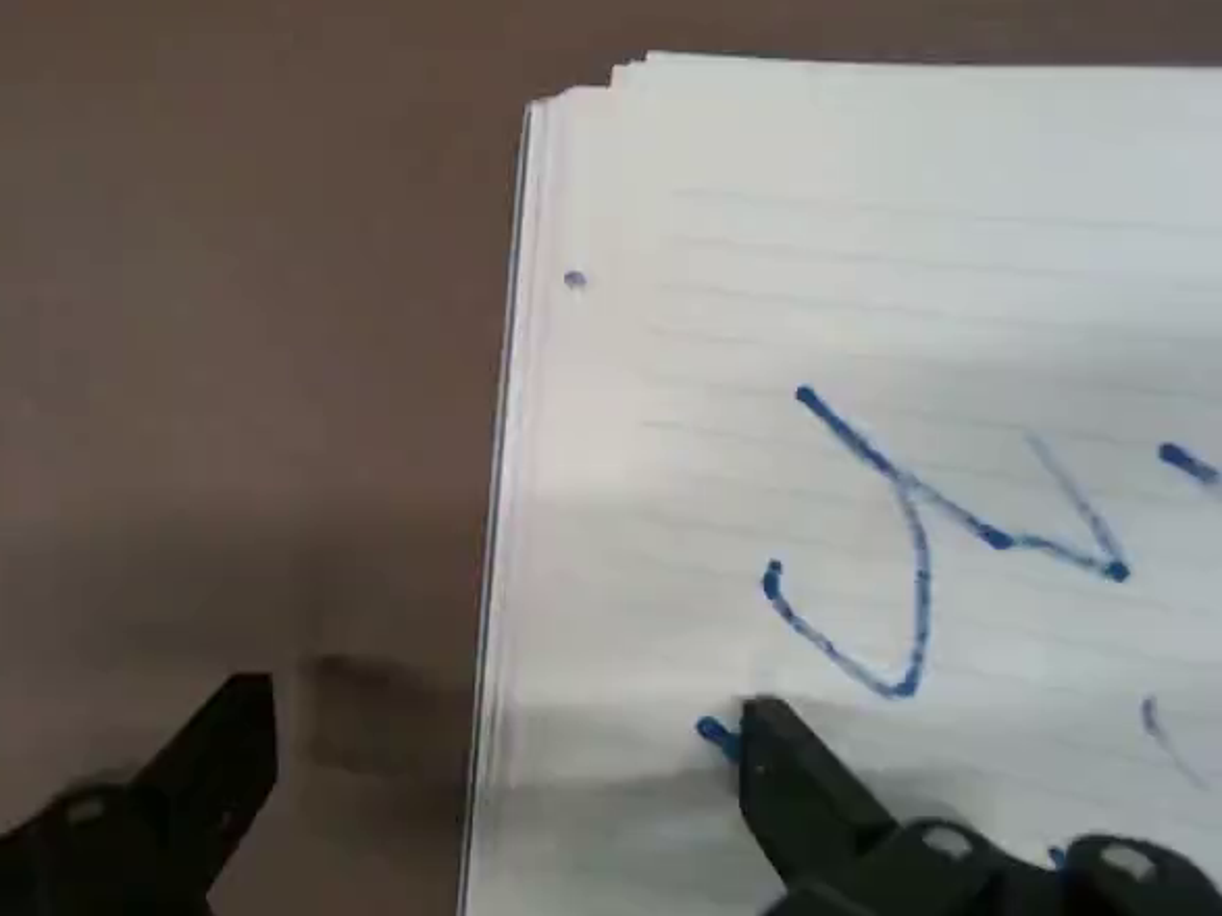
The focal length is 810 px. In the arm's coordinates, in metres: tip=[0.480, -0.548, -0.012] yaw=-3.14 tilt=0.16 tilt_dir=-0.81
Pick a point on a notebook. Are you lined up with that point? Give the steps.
Notebook: pixel (858, 448)
Going straight down, the gripper lands at: (517, 689)
Gap right in the picture: about 0.061 m
Gap up in the picture: about 0.048 m
Picture right, in the arm's axes = (cos(yaw), sin(yaw)) = (cos(-3.14), sin(-3.14)) = (-1.000, -0.002)
Picture up, in the arm's axes = (-sin(yaw), cos(yaw)) = (0.002, -1.000)
Move = gap right * picture right + gap up * picture up = 0.061 * (-1.000, -0.002) + 0.048 * (0.002, -1.000) = (-0.061, -0.048) m
Target = tip + move = (0.480, -0.548) + (-0.061, -0.048) = (0.419, -0.596) m
Length of the move = sqrt((-0.061)^2 + (-0.048)^2) = 0.078 m
Lined up (within 0.02 m)? 0.078 >= 0.02, so no
